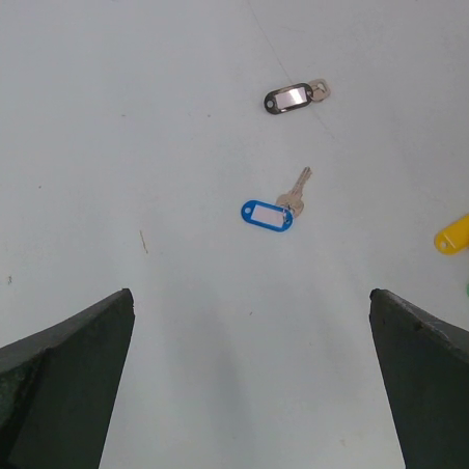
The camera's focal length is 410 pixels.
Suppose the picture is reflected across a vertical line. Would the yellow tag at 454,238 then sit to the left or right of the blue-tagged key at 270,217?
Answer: left
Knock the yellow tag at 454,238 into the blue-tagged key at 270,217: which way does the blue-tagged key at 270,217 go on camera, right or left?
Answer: left
